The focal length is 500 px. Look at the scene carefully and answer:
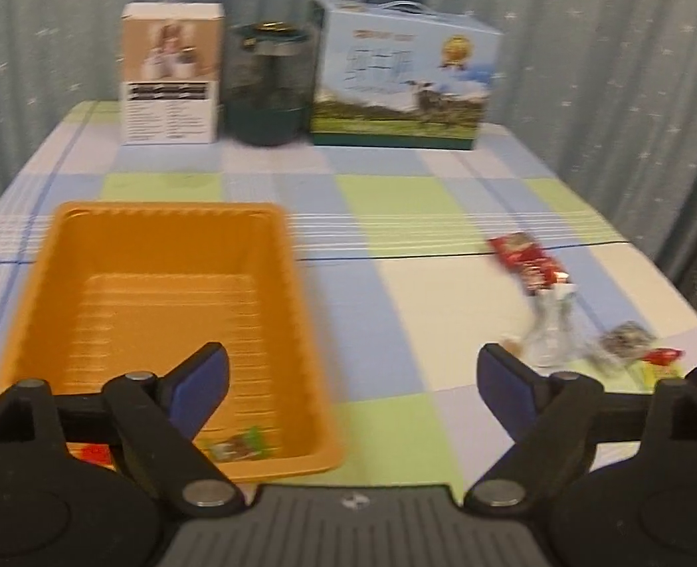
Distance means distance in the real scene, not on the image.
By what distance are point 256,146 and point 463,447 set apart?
49.7 cm

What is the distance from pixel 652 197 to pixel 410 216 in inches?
39.02

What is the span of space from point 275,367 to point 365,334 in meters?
0.096

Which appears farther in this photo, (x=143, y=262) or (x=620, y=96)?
(x=620, y=96)

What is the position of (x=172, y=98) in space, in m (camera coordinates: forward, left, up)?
(0.604, 0.239, 0.244)

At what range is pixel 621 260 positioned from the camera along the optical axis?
588 millimetres

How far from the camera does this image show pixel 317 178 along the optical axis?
62.8 centimetres

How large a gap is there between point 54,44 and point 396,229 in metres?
0.688

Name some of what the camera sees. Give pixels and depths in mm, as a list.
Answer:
- orange tray (301, 342): 328 mm

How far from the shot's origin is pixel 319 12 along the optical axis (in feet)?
2.018

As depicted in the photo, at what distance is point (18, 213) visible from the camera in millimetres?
467

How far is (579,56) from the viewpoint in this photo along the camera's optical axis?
2.943 ft

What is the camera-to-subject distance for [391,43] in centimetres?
63.1

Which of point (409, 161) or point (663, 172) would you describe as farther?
point (663, 172)

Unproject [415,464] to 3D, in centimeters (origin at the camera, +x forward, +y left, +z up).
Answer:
(33.9, -4.7, -13.1)

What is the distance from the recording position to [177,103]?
2.003 ft

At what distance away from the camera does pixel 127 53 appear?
545 millimetres

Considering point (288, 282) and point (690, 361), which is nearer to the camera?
point (288, 282)
